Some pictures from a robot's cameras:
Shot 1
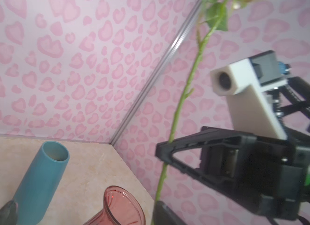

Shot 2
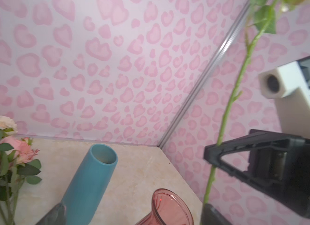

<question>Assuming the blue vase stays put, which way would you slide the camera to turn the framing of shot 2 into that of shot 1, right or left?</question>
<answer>Right</answer>
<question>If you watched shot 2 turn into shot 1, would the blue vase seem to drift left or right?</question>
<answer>Left</answer>
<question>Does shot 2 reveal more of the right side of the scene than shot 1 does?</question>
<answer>No</answer>
